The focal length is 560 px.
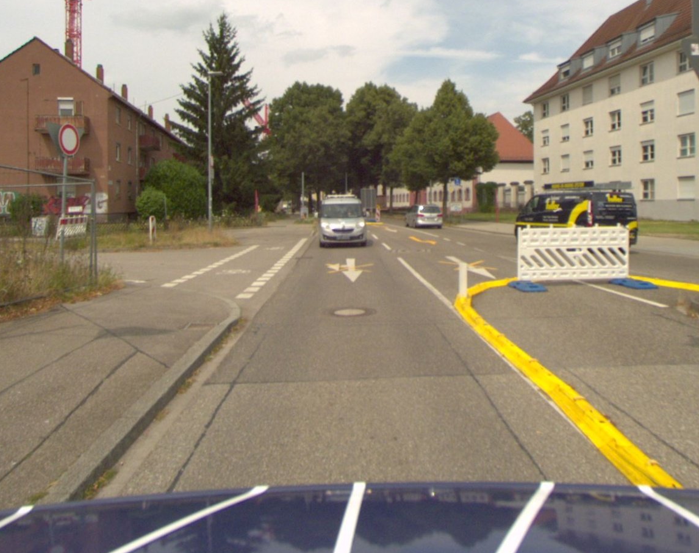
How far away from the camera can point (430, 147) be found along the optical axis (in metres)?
41.3

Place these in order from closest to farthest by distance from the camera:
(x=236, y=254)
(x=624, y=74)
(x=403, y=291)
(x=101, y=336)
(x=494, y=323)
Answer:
(x=101, y=336), (x=494, y=323), (x=403, y=291), (x=236, y=254), (x=624, y=74)

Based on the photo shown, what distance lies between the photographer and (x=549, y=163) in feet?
171

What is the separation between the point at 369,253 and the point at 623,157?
30.4 metres

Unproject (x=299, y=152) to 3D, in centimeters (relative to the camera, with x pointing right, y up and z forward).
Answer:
(-553, 1366, 6018)

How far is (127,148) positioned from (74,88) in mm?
6381

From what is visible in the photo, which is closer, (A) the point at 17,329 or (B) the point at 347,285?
(A) the point at 17,329

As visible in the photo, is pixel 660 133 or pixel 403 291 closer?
pixel 403 291

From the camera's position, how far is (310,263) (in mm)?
16061

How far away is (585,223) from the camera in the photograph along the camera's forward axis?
55.0 ft

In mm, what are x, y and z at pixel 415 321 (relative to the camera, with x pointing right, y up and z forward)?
(947, -616, 8031)

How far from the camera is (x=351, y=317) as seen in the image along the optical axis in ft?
27.5

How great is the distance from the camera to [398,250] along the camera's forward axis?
764 inches

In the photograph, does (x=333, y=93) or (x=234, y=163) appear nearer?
(x=234, y=163)

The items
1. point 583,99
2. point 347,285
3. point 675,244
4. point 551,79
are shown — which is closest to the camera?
point 347,285

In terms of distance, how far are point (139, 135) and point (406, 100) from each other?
36408mm

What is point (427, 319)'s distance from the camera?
811cm

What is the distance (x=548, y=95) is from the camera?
5032 centimetres

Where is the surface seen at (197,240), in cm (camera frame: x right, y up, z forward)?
(-599, 148, 2202)

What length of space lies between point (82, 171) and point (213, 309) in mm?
33007

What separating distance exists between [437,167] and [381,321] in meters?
36.3

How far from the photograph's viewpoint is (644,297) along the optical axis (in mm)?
9497

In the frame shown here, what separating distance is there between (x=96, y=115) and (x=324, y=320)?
3625 centimetres
